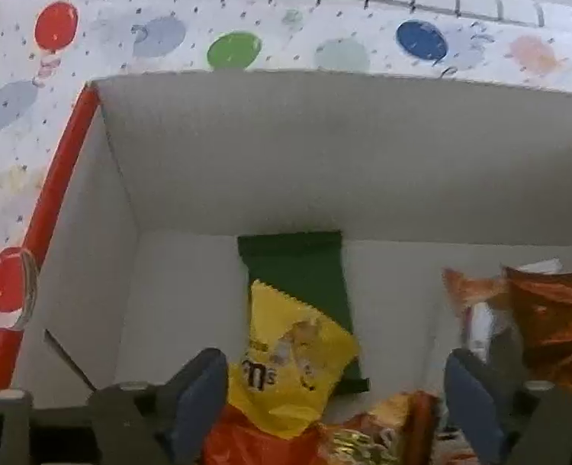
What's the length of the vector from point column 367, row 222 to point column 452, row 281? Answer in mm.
66 mm
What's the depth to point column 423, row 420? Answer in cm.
17.6 cm
